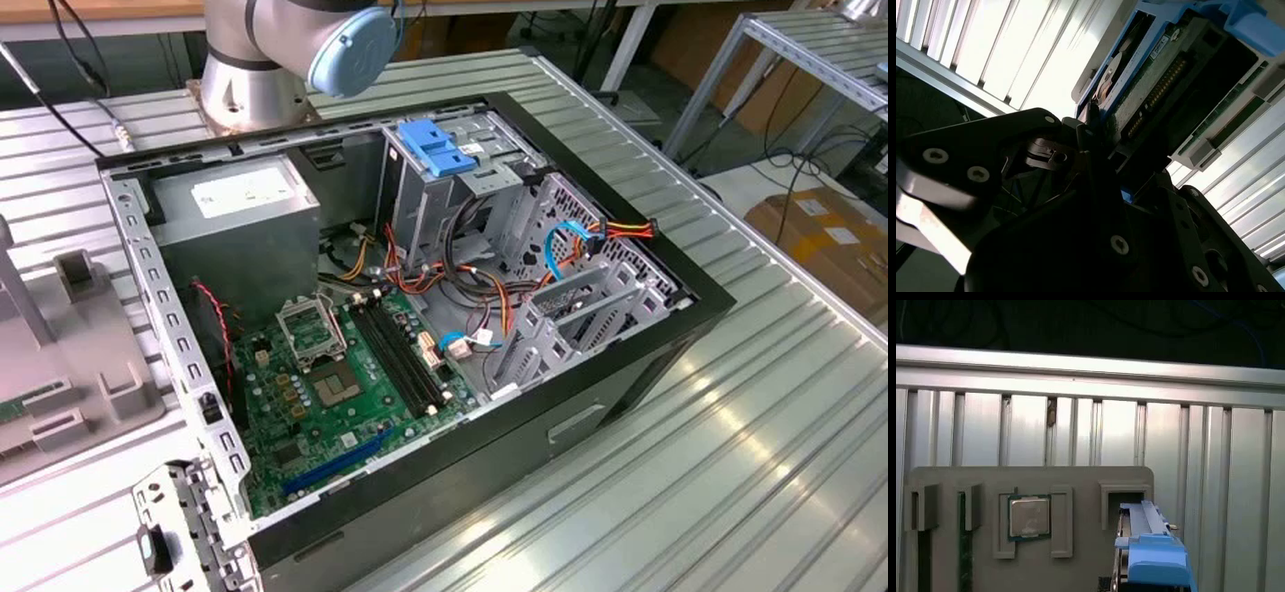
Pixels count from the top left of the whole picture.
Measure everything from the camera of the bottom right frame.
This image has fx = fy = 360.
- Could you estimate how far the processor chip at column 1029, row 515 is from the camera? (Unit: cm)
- 30.2 cm.
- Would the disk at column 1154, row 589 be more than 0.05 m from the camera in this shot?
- Yes.
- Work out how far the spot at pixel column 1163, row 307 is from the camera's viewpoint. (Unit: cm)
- 117.5 cm.
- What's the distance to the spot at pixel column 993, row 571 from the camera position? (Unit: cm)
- 31.0 cm.
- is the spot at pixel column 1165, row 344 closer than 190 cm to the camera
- Yes.
